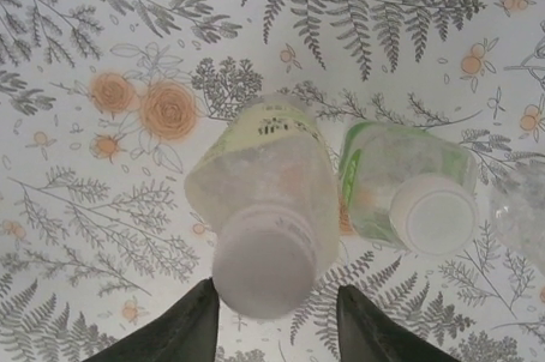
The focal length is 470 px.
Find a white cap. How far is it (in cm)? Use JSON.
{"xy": [433, 213], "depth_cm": 18.3}
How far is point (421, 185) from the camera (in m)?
0.186
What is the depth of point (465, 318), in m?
0.372
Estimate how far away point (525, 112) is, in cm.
32.6
